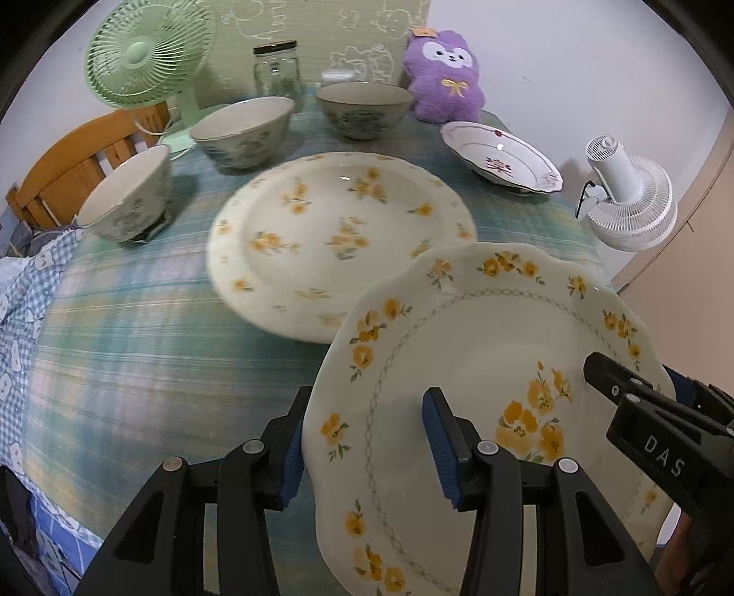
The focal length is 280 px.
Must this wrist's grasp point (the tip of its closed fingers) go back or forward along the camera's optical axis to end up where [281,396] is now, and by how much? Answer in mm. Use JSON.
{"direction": "forward", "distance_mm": 36}

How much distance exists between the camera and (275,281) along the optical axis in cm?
18.0

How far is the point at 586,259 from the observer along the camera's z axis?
0.246m

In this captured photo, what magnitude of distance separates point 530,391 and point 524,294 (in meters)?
0.056

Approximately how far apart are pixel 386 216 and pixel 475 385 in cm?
16.4

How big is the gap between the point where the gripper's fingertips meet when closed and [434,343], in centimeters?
3.9

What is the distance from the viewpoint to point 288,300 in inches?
6.35

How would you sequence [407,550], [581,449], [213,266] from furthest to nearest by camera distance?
[213,266]
[581,449]
[407,550]

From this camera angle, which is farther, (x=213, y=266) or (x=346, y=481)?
(x=213, y=266)

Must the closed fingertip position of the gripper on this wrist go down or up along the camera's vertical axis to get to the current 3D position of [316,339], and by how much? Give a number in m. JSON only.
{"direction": "up", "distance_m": 0.024}

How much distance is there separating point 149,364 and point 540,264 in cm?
28.0

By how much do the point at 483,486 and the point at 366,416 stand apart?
56 mm

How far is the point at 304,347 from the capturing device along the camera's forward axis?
0.600 feet

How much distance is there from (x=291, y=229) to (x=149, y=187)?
14.6 centimetres

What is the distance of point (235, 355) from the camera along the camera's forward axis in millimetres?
177

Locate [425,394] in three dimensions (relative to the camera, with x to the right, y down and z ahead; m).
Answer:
(0.023, 0.032, 0.114)

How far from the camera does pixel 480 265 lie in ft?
0.467

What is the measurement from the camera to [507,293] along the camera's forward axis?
0.478ft

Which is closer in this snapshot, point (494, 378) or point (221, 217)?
point (494, 378)

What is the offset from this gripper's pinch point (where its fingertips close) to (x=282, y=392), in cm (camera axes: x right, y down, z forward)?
(-5.5, 1.1, 3.7)

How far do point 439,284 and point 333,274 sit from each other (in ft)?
0.301

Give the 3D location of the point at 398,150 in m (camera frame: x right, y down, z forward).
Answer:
(0.037, -0.215, 0.310)

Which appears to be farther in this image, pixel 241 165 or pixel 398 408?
pixel 241 165

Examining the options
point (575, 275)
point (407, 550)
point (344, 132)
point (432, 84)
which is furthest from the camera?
point (432, 84)

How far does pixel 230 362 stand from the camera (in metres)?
0.174

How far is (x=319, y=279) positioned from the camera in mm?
200

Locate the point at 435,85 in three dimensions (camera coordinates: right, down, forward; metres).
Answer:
(0.103, -0.371, 0.321)
